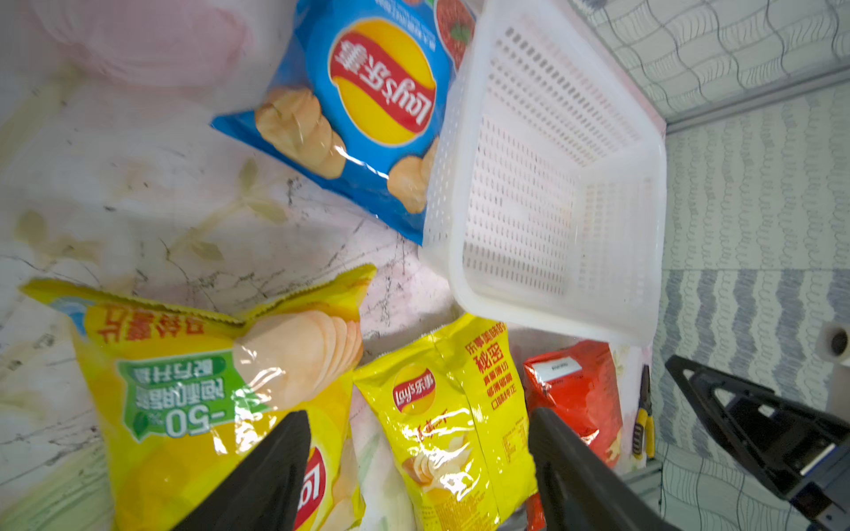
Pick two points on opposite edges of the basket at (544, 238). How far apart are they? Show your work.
True span ≈ 27.7 cm
Edge pixels: (533, 327), (571, 23)
Span in the image = √((571 - 533)² + (327 - 23)²) = 306 px
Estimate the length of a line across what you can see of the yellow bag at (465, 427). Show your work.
True span ≈ 13.5 cm
Edge pixels: (395, 461), (523, 401)
Span in the image = √((523 - 395)² + (461 - 401)²) = 141 px
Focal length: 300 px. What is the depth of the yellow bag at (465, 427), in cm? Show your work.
Distance = focal length × true span / span in the image = 300 × 13.5 / 141 = 28.7 cm
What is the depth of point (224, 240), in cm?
21.7
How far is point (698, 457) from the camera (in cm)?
59.6
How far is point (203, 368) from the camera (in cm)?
13.3
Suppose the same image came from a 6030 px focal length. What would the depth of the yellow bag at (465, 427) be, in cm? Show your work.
Distance = focal length × true span / span in the image = 6030 × 13.5 / 141 = 577.3 cm
